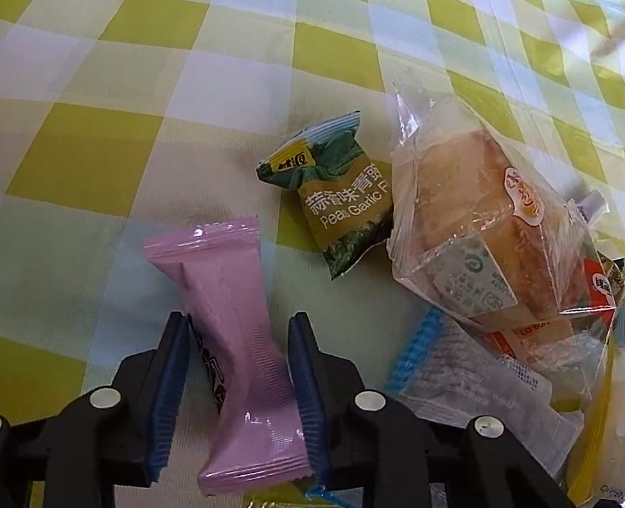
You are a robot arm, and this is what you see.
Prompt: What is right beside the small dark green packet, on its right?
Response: A bread-like item in a clear plastic wrapper is right beside it.

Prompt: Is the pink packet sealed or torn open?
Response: It looks sealed.

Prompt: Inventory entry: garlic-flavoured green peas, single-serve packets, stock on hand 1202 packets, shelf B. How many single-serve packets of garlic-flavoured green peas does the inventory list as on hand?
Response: The inventory lists 1202 packets on hand.

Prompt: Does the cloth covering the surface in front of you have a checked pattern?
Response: Yes, it does.

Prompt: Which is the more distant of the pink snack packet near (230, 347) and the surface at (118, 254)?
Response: surface at (118, 254)

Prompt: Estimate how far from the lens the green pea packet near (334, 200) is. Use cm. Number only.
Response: 14.3

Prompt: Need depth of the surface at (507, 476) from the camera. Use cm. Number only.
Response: 6.2

